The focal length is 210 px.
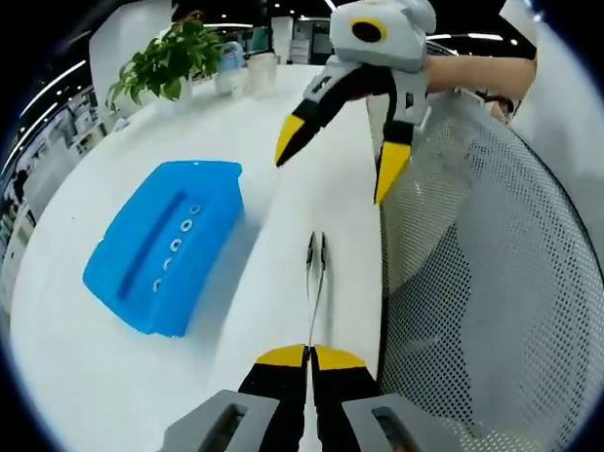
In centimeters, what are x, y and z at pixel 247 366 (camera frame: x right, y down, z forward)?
(-4.2, 10.4, 12.3)

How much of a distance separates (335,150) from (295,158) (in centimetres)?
6.7

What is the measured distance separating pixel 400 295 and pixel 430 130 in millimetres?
225

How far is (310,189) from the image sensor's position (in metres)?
0.245

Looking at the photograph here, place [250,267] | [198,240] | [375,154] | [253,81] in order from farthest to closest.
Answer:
1. [253,81]
2. [375,154]
3. [250,267]
4. [198,240]

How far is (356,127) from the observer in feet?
1.235

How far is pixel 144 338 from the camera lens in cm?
12.7

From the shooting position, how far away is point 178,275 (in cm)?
12.4

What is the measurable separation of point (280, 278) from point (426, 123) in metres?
0.281

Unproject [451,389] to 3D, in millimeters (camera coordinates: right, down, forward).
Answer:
(123, 132, 94)

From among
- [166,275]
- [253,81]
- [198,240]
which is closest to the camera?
[166,275]

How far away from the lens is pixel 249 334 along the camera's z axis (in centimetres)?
14.0

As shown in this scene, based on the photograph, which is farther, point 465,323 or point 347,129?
point 347,129

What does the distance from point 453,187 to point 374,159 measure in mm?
135

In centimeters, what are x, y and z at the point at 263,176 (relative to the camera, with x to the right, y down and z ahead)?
(-5.0, -6.5, 26.1)

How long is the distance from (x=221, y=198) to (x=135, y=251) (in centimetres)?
12.6

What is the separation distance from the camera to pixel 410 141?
0.424 feet

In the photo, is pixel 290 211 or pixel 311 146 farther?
pixel 311 146

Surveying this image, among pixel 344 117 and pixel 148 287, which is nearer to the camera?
pixel 148 287

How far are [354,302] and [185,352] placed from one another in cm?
14.9

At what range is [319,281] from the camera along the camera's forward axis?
17.0cm

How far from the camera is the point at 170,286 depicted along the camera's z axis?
11.5cm

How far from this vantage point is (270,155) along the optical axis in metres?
0.296
